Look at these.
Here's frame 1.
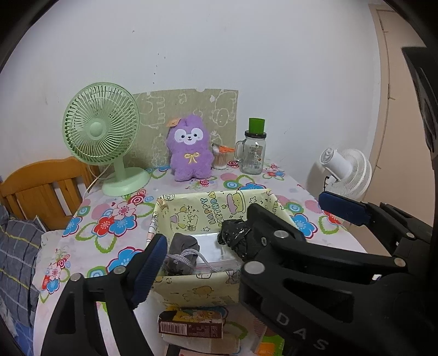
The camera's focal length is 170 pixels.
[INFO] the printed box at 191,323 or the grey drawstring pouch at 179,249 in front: The printed box.
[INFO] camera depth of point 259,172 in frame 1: 562 millimetres.
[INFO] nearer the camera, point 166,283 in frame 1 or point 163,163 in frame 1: Point 166,283 in frame 1.
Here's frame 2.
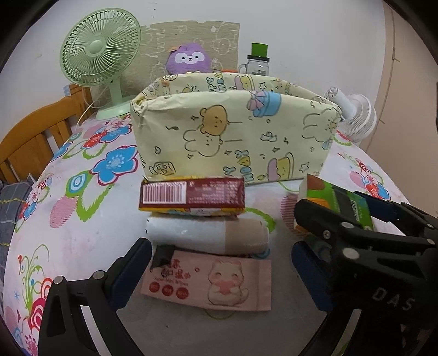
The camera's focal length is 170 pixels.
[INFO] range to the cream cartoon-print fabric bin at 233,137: 127 millimetres.
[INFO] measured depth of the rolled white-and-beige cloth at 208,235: 120 millimetres.
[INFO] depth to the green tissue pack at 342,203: 110 millimetres.
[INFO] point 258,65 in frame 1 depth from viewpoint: 495 millimetres.
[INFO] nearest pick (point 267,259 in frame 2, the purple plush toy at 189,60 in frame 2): Point 267,259 in frame 2.
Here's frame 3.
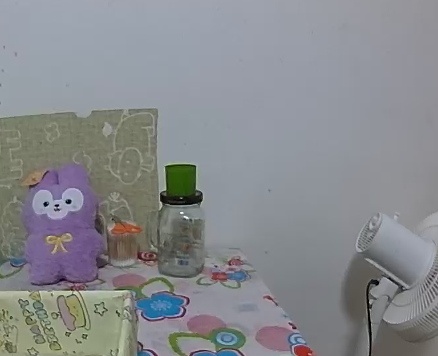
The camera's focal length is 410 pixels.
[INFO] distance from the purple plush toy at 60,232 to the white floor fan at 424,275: 688 millimetres.
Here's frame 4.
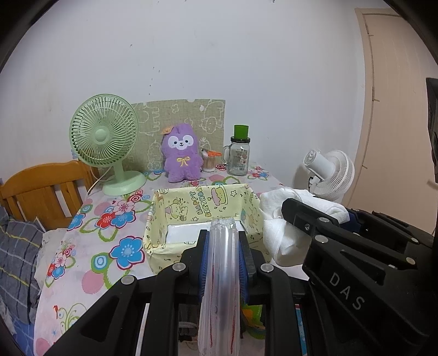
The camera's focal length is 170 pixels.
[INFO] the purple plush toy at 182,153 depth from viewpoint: 552 millimetres.
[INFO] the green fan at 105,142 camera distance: 361 millimetres.
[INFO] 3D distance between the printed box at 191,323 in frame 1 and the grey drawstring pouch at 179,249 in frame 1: 94 millimetres.
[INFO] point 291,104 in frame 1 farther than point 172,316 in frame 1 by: 454 millimetres.
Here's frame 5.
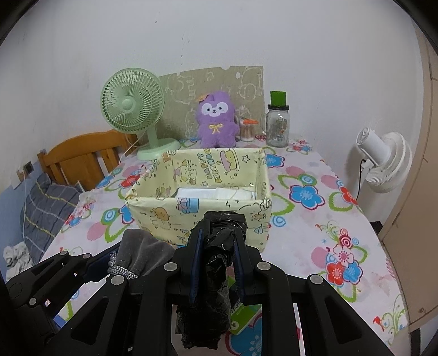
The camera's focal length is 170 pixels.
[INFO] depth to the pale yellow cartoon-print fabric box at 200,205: 193 millimetres.
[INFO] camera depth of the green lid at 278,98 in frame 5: 477 millimetres.
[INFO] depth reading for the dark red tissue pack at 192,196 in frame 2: 106 millimetres.
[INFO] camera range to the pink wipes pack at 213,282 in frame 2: 101 millimetres.
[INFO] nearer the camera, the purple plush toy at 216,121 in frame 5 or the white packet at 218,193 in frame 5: The white packet.
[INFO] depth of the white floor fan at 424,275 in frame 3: 731 millimetres.
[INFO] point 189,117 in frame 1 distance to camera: 532 millimetres.
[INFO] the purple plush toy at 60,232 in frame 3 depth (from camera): 636 millimetres.
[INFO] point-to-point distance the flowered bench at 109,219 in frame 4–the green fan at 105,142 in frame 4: 205 millimetres.
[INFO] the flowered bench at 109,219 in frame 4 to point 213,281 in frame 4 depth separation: 290 millimetres.
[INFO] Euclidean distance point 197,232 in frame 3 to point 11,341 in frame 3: 363 millimetres.
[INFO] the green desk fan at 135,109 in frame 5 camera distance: 436 millimetres.
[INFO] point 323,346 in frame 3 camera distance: 953 millimetres.
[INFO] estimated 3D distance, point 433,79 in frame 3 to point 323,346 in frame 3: 721 millimetres.
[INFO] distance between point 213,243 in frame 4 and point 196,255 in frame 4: 14 millimetres.
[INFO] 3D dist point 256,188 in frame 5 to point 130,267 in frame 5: 257 millimetres.
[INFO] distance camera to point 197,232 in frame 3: 681 millimetres.
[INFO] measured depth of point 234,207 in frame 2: 107 millimetres.
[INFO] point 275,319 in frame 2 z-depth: 89 millimetres.
